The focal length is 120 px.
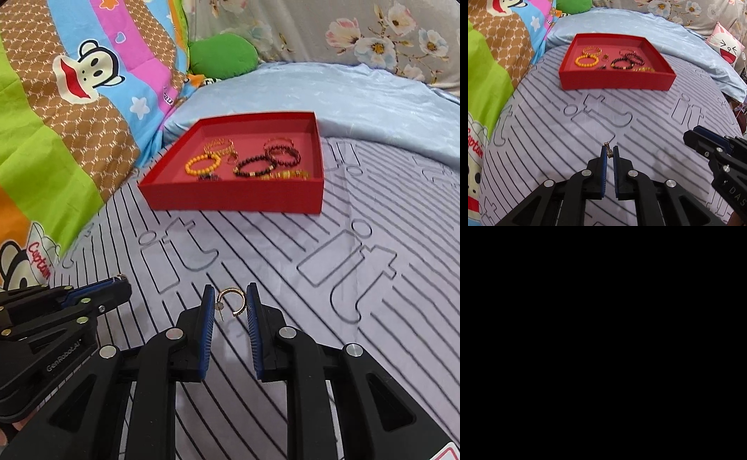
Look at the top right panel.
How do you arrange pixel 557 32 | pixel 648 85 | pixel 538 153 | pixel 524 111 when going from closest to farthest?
pixel 538 153 < pixel 524 111 < pixel 648 85 < pixel 557 32

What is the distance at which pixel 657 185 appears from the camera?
0.066m

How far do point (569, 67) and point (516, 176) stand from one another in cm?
27.1

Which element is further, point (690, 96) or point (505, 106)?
point (690, 96)

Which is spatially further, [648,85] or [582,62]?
[582,62]

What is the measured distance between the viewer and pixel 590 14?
0.655 metres

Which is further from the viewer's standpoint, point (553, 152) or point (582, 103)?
point (582, 103)

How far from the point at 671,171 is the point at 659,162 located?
2.6cm

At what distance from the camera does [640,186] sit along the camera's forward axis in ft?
0.203

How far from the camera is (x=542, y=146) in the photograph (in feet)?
0.556

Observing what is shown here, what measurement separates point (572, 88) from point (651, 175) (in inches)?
8.46

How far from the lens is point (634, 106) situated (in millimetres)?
227

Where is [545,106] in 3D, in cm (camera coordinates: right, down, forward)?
(-12.0, -1.3, 21.5)

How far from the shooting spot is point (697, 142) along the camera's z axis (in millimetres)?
99

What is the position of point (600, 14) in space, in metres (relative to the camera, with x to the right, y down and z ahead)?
(-0.048, -0.685, 0.648)

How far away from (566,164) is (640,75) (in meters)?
0.201

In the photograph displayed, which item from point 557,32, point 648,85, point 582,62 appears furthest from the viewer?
point 557,32

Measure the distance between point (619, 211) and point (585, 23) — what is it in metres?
0.656

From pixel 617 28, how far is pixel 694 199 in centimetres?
58.2

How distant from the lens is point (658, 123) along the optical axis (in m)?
0.210

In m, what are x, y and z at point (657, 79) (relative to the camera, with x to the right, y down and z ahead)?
(0.102, -0.070, 0.232)

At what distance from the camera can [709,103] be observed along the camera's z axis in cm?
25.4

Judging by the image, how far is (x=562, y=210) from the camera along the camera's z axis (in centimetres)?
4.2
